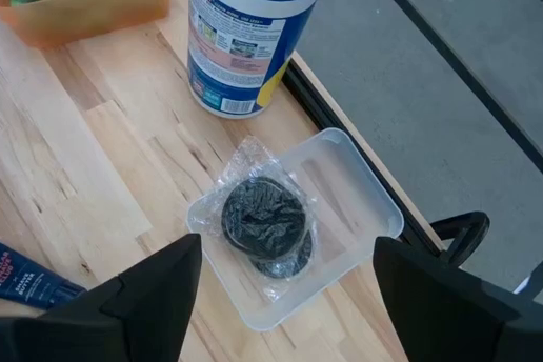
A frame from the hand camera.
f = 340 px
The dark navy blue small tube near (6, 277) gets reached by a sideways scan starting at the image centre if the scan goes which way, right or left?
left
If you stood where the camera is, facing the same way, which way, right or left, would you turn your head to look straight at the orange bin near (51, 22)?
left
